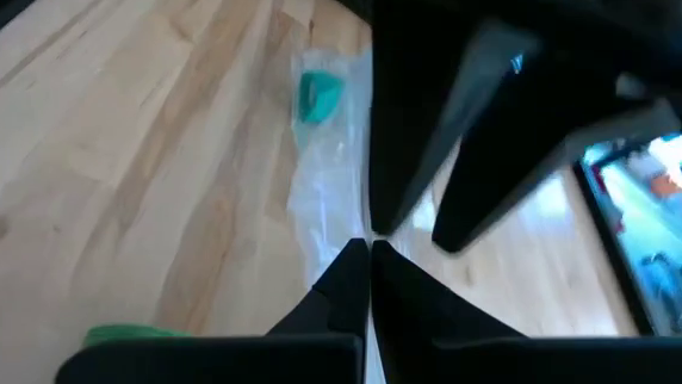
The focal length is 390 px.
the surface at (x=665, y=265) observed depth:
3.034 metres
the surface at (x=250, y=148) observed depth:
0.291 metres
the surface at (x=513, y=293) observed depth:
0.393 metres
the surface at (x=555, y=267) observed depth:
0.472 metres
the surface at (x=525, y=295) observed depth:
0.404 metres
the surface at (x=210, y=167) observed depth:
0.262 metres
